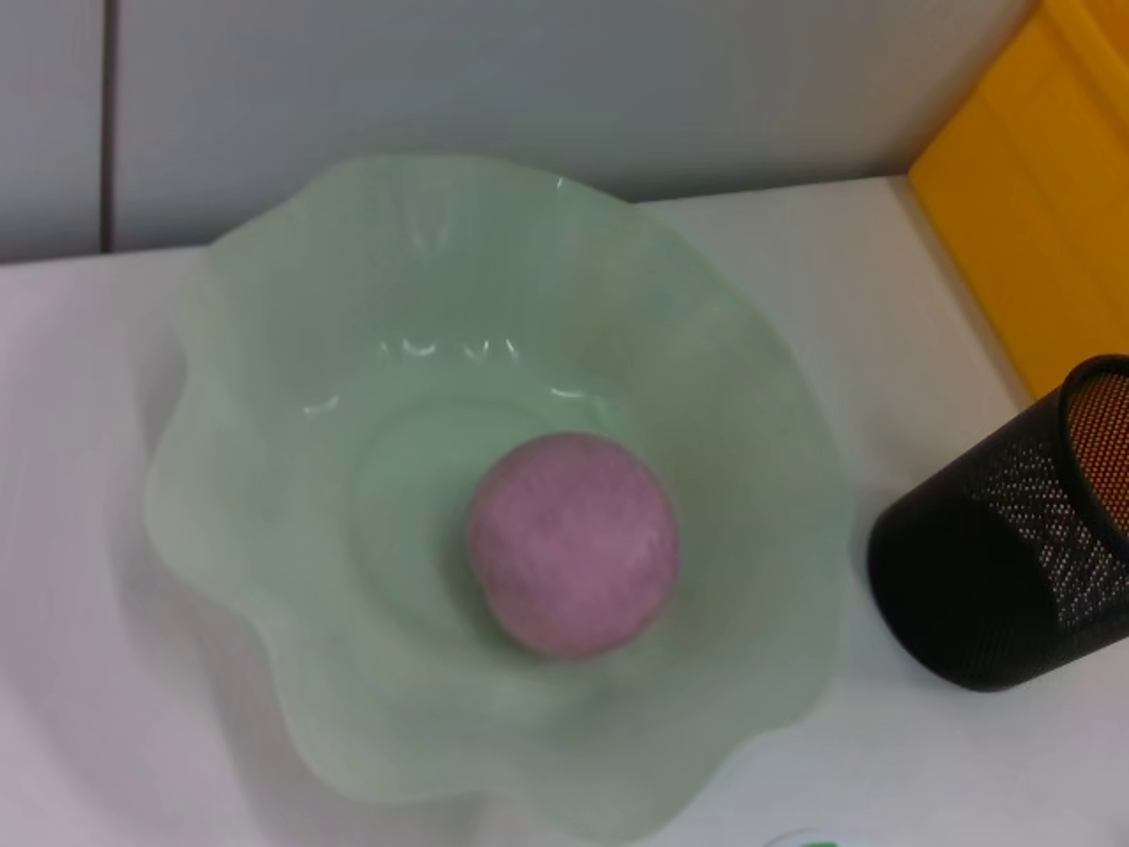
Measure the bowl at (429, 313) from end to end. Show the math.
True size ≈ 19.9 cm
Opposite edges: (166, 431), (845, 555)
Apparent size = √((845 − 166)² + (555 − 431)²) = 690 px
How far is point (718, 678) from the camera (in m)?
0.320
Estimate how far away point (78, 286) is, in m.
0.350
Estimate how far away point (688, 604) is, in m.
0.354
